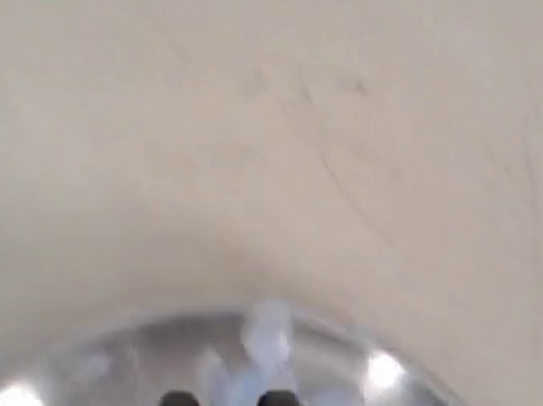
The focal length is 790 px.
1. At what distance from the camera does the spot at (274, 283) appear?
About 9.7 inches.
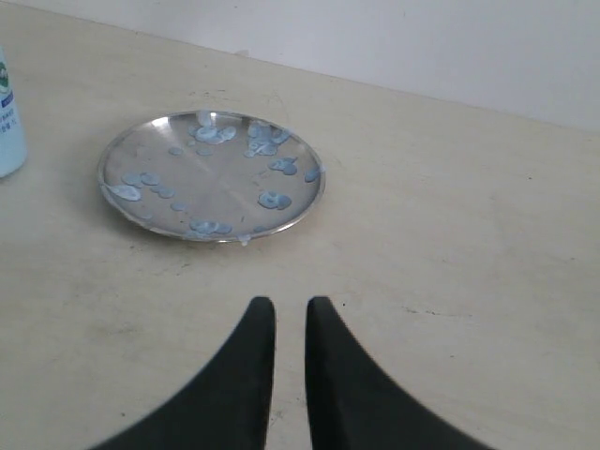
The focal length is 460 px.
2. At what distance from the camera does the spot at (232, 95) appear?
About 23.0 inches.
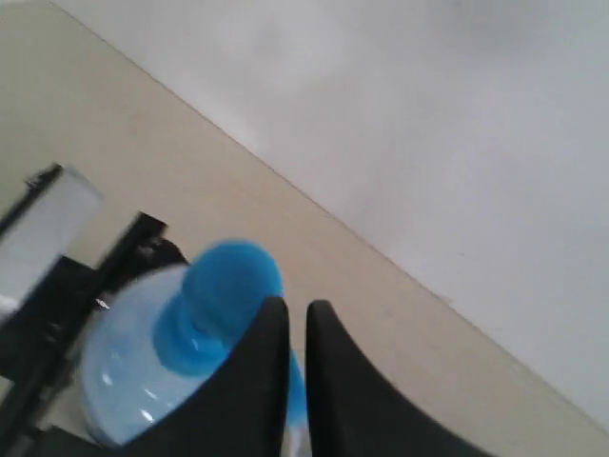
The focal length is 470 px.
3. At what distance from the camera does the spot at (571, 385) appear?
About 17.6 inches.
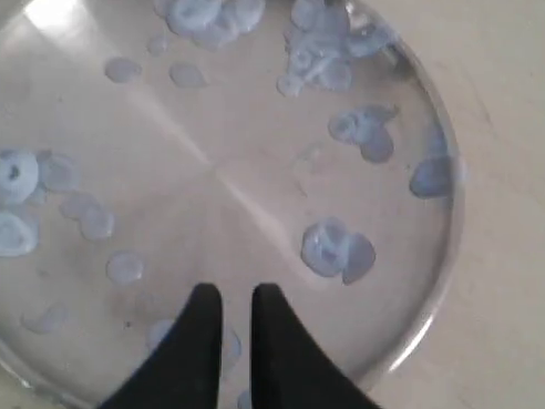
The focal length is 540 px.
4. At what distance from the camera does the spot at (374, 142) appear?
About 9.5 inches.
